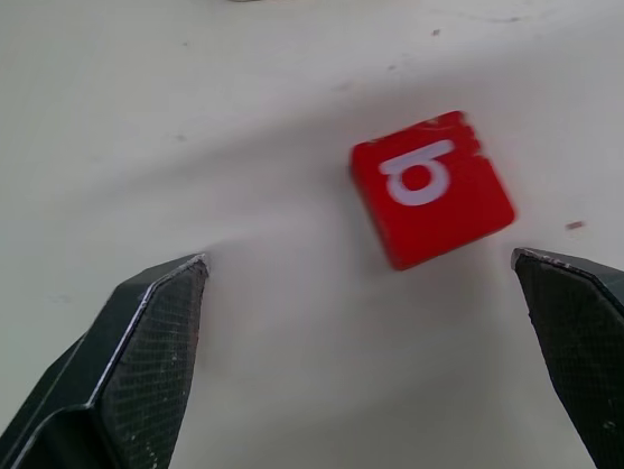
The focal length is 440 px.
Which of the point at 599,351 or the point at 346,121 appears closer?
the point at 599,351

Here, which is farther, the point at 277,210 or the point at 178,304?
the point at 277,210

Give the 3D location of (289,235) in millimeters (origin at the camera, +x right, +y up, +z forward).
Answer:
(-5, 0, 107)

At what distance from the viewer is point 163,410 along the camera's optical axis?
0.240 ft

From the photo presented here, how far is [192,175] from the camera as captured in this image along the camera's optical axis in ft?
0.365

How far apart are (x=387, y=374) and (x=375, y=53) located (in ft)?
0.276

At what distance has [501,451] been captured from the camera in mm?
81

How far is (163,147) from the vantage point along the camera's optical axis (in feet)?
0.371

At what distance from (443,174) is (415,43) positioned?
45 millimetres

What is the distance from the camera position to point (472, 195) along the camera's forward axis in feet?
0.328

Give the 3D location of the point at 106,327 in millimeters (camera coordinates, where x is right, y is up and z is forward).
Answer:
(-31, -14, 66)

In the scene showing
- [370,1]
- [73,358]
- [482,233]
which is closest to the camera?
[73,358]

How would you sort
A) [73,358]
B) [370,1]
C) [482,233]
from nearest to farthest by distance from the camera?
[73,358] → [482,233] → [370,1]

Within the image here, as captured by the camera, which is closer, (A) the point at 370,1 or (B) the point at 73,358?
(B) the point at 73,358

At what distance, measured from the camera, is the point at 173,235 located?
107 mm

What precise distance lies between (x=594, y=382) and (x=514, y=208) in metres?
0.042

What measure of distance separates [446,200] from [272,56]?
61 mm

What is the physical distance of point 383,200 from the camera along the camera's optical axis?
10.1 cm

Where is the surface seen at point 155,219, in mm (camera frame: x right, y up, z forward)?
(-38, 4, 108)

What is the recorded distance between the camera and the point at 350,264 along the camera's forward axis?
10.5 cm

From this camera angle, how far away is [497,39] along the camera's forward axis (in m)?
0.124

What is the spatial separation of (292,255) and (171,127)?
46 mm

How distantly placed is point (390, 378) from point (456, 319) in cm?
2.0
